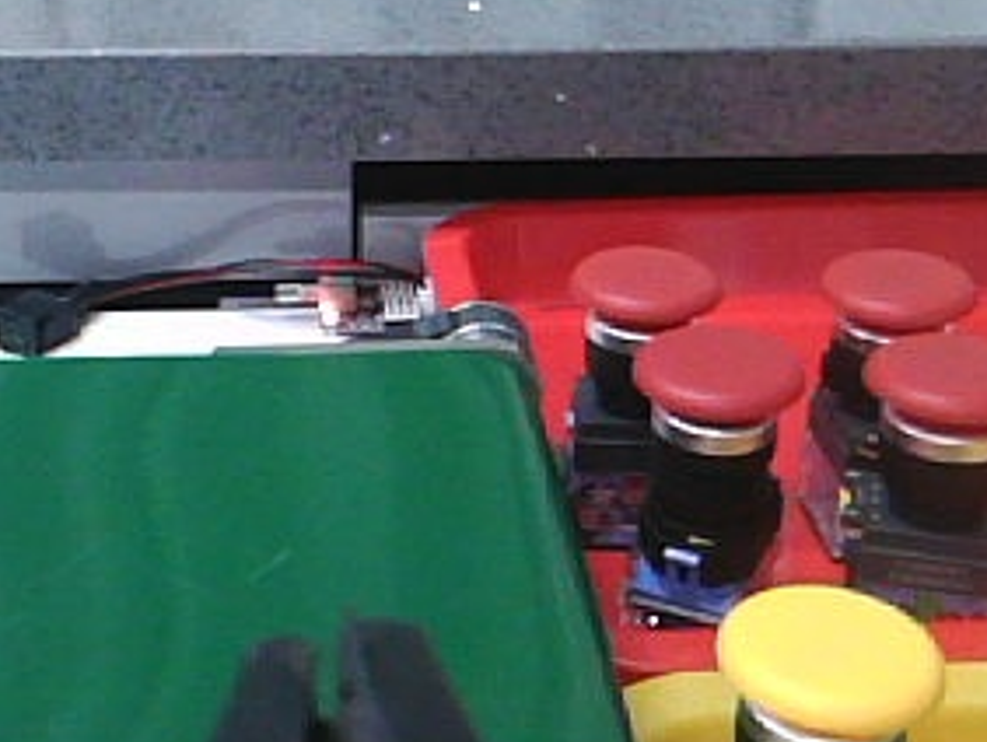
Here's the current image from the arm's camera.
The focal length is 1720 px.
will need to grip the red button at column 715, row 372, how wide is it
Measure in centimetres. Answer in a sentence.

Side to side, the width of the red button at column 715, row 372 is about 3.7 cm.

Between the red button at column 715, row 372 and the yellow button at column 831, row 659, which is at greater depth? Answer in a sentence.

Of the red button at column 715, row 372 and the yellow button at column 831, row 659, the one sitting further away is the red button.

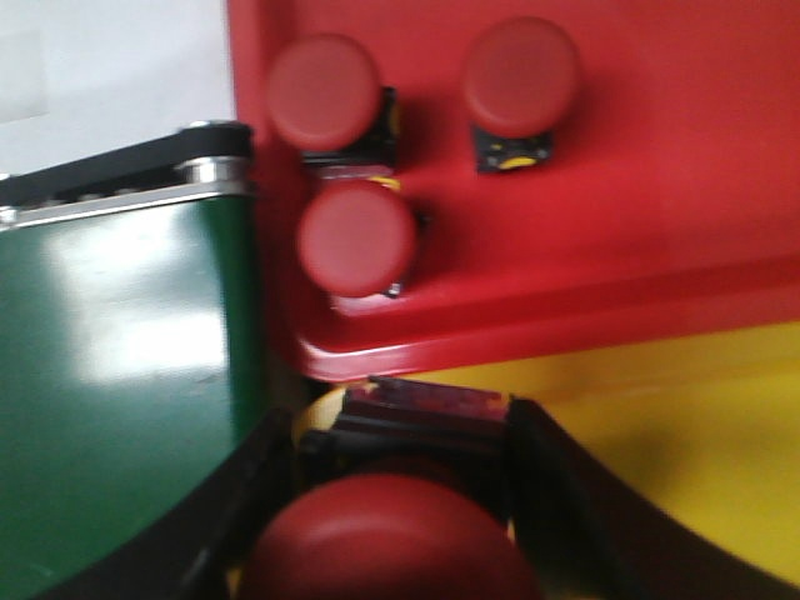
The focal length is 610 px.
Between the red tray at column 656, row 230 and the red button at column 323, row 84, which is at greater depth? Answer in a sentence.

Of the red tray at column 656, row 230 and the red button at column 323, row 84, the one sitting further away is the red tray.

